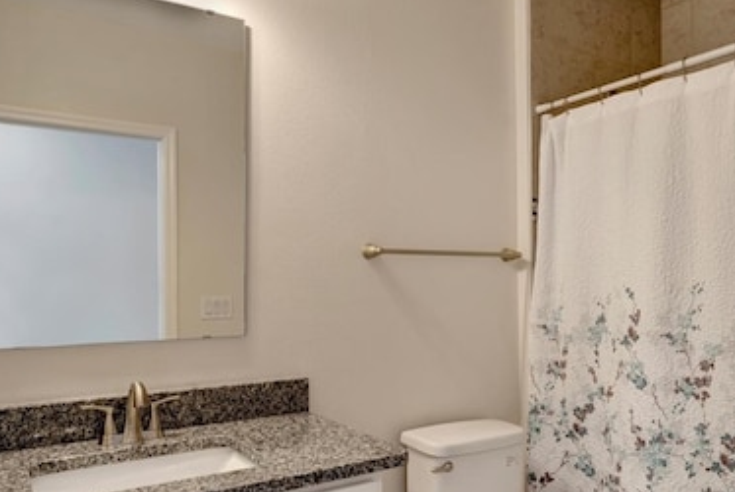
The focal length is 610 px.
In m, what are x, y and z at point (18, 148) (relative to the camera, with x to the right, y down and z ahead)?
(-0.78, -0.21, 1.45)

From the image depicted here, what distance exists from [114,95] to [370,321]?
36.5 inches

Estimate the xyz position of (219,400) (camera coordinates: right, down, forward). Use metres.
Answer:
(-0.39, 0.41, 1.60)

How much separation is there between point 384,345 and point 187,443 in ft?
2.25

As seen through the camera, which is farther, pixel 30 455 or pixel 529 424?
pixel 529 424

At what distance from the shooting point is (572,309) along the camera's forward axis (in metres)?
1.96

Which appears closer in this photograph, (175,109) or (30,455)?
(30,455)

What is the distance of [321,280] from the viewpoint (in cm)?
182

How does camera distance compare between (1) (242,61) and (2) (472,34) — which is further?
(2) (472,34)

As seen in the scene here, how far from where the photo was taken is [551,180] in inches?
82.9

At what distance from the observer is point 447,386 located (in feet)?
6.63

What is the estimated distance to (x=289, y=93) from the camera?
1.80 metres

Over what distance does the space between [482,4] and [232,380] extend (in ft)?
5.01

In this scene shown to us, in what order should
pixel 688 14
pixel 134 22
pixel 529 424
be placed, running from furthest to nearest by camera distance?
1. pixel 688 14
2. pixel 529 424
3. pixel 134 22

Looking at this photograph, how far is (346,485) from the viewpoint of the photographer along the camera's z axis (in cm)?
126

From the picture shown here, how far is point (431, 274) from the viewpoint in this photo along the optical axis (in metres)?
2.01

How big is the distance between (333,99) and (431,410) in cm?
103

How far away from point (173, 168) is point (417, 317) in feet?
2.84

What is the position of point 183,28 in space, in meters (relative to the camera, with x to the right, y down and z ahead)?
(-0.47, -0.56, 1.66)

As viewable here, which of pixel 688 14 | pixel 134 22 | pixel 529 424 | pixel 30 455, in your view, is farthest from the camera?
pixel 688 14

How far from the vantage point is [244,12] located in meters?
1.75

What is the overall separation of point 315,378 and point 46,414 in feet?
2.25

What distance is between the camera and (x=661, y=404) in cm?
170
